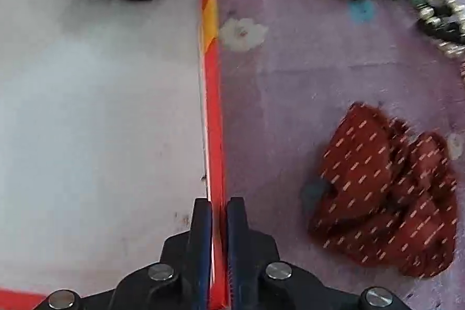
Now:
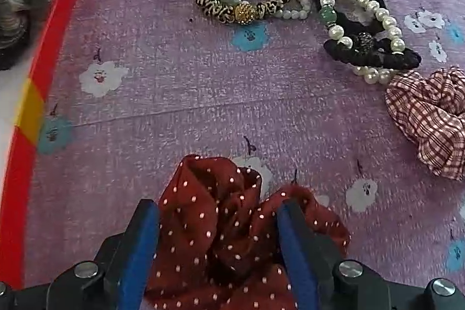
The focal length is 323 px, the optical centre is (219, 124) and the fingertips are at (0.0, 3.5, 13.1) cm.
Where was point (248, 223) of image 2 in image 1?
[408, 162]
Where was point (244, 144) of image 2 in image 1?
[374, 99]
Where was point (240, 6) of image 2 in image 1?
out of view
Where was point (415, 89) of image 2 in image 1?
out of view
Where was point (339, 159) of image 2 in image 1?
[437, 116]
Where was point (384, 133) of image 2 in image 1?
[462, 98]
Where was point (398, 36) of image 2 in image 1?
out of view
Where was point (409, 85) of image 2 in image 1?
out of view
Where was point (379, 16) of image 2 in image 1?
[449, 3]
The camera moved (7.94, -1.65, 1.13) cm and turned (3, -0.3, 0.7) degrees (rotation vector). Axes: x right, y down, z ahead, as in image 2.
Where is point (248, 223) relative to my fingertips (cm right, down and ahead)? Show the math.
Same point in image 1: (408, 162)
Lens distortion: too large to triangulate
Depth by eye ≈ 12.0 cm
Right of the camera = (x - centre x) · depth / focal length = (248 - 219) · 12.0 / 323 = 1.1 cm
Down from the camera = (y - centre y) · depth / focal length = (223 - 124) · 12.0 / 323 = 3.7 cm
Offset = (right, down, depth) - fingertips = (1.1, 3.7, 12.0) - (0.0, 3.5, 13.1) = (1.1, 0.2, -1.1) cm
Would the fingertips close on that exact spot? yes
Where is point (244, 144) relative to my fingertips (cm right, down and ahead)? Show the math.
Same point in image 1: (374, 99)
Lens distortion: too large to triangulate
Depth by eye ≈ 16.4 cm
Right of the camera = (x - centre x) · depth / focal length = (244 - 219) · 16.4 / 323 = 1.3 cm
Down from the camera = (y - centre y) · depth / focal length = (144 - 124) · 16.4 / 323 = 1.0 cm
Offset = (right, down, depth) - fingertips = (1.3, 1.0, 16.4) - (0.0, 3.5, 13.1) = (1.3, -2.5, 3.3) cm
Would the fingertips close on that exact spot? no
